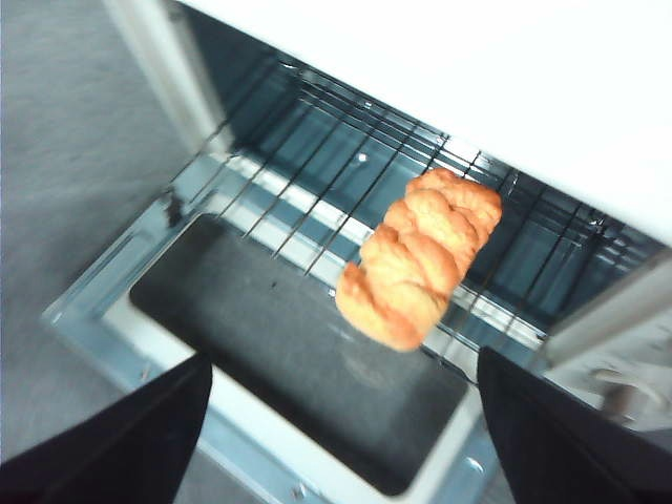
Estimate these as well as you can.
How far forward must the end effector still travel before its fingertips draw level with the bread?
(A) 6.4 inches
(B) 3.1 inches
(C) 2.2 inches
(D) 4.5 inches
D
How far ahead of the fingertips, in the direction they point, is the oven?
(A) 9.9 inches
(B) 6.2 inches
B
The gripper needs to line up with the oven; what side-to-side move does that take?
left 0.6 inches
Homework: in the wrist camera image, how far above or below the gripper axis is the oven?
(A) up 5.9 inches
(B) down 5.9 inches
B
